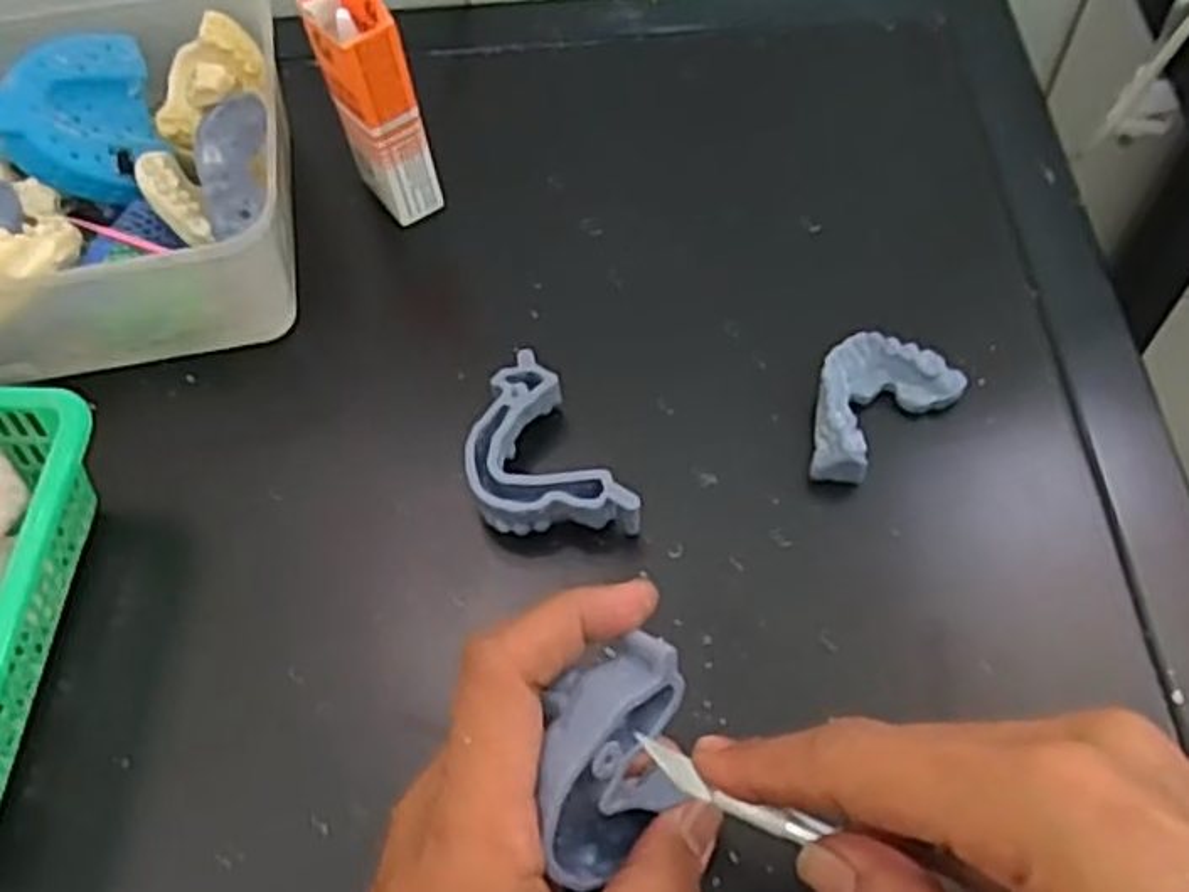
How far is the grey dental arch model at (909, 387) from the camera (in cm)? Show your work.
Endpoints: (809, 477), (947, 361)
Physical span ≈ 6.9 cm
Span in the image = sqrt((947 - 809)^2 + (477 - 361)^2) = 180 px
Focal length ≈ 1070 px
Depth = focal length * physical span / span in the image = 1070 * 6.9 / 180 = 41.0 cm
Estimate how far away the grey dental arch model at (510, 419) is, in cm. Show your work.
Endpoints: (516, 351), (638, 534)
Physical span ≈ 8.2 cm
Span in the image = sqrt((638 - 516)^2 + (534 - 351)^2) = 220 px
Depth = focal length * physical span / span in the image = 1070 * 8.2 / 220 = 39.9 cm
